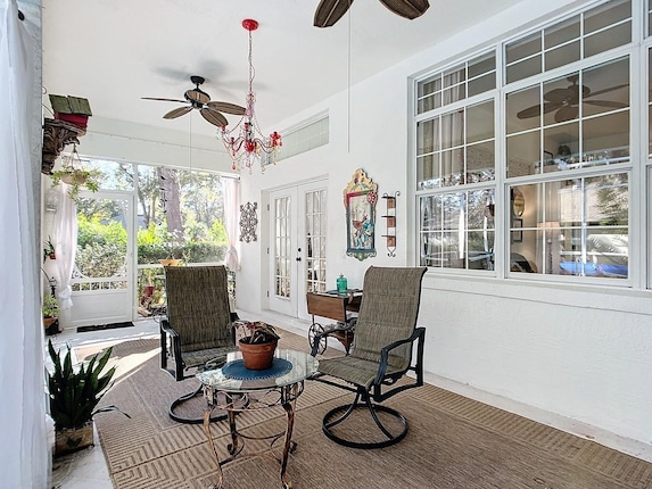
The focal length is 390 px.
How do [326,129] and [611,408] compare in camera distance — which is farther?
[326,129]

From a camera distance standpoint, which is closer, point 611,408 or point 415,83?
point 611,408

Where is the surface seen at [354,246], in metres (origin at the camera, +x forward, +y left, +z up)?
(4.59, -0.34, -0.02)

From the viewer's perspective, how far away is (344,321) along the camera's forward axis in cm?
405

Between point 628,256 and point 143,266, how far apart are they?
629cm

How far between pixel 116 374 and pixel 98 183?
337 centimetres

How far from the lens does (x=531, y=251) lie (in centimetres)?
311

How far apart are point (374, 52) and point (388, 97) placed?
0.50 m

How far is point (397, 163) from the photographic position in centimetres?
406

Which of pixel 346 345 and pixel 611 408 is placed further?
pixel 346 345

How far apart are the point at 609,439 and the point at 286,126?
17.3ft

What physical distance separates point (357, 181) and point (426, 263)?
130 cm

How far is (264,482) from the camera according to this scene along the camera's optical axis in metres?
2.07

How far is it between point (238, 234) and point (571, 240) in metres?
5.49

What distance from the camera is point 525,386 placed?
9.81ft

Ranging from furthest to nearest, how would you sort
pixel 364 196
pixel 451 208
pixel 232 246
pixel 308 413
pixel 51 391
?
1. pixel 232 246
2. pixel 364 196
3. pixel 451 208
4. pixel 308 413
5. pixel 51 391

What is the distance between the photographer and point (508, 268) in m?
3.24

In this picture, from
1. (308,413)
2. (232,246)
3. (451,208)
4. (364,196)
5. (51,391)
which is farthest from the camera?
(232,246)

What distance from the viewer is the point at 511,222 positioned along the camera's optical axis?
322cm

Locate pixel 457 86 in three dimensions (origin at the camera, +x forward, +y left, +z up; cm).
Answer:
(362, -127, 151)

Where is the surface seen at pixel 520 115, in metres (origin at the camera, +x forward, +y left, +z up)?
(3.17, -1.64, 1.08)

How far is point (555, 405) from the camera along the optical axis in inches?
110

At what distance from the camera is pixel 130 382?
3.57 metres
